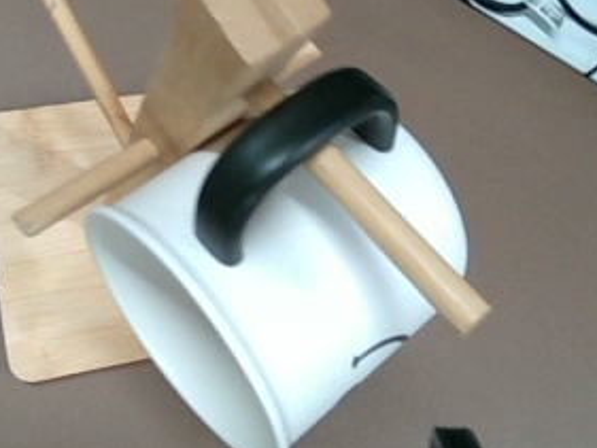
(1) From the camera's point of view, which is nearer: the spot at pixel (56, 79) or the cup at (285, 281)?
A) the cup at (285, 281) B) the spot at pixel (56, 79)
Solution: A) the cup at (285, 281)
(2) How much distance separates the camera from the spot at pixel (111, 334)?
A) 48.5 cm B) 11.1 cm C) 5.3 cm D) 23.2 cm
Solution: A) 48.5 cm
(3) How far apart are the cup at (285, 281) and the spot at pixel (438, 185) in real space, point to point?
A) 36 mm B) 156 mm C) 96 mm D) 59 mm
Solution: D) 59 mm
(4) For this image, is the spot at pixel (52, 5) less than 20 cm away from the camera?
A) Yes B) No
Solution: B) No
